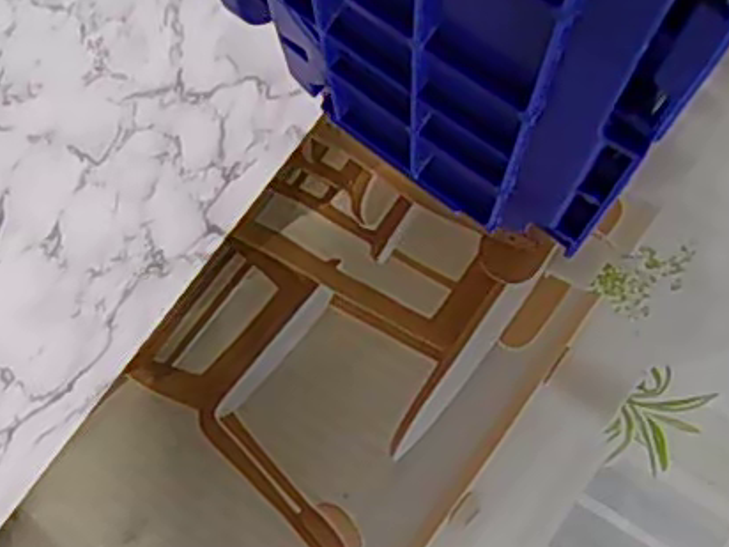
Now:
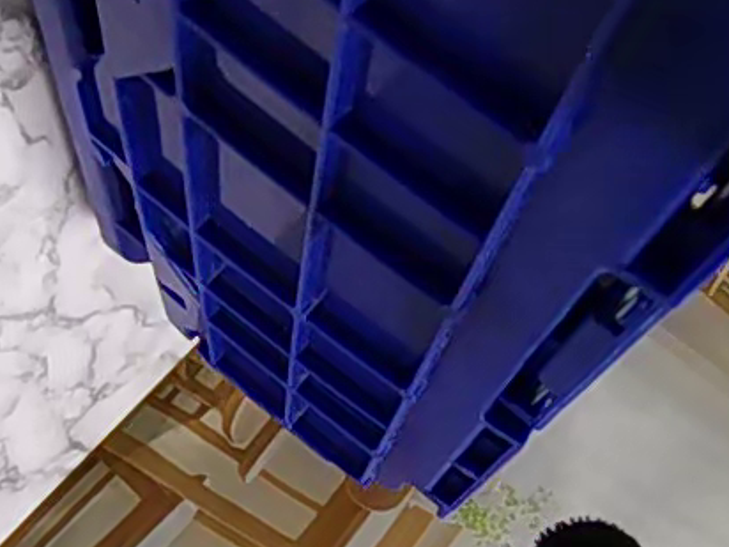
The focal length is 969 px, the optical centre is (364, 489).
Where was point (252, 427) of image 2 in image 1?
[381, 206]
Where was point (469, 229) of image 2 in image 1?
out of view
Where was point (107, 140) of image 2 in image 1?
out of view
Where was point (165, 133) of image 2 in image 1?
out of view
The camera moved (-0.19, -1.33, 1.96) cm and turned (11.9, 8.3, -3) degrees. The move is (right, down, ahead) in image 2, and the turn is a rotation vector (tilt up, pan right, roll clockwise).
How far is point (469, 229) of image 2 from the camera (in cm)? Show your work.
In image 1: out of view, so can't triangulate
Depth ≈ 13.9 cm
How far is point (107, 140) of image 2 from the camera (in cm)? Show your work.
In image 1: out of view, so can't triangulate
Depth ≈ 20.1 cm
